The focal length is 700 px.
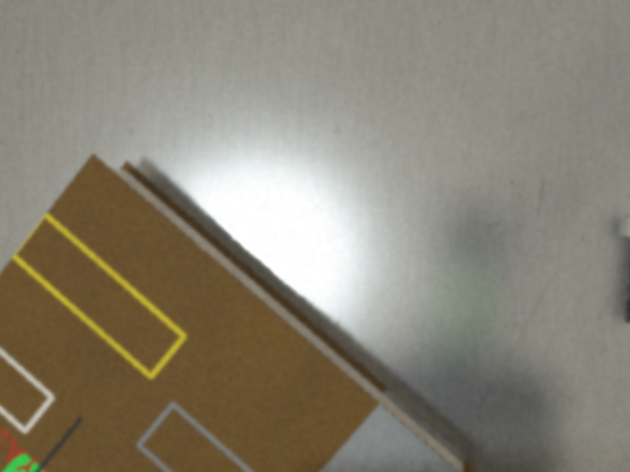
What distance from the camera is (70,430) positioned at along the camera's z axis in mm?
180

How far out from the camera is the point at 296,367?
0.549 ft

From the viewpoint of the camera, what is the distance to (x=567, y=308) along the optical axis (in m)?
0.17

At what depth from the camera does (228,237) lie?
0.19 metres

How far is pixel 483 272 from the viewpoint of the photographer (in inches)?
6.88

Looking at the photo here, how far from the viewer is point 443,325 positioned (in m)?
0.18

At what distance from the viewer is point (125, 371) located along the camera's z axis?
0.18 m

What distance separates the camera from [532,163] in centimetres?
17.2

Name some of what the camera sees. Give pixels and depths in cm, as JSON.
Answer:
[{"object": "book", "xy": [133, 447], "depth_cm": 17.6}]
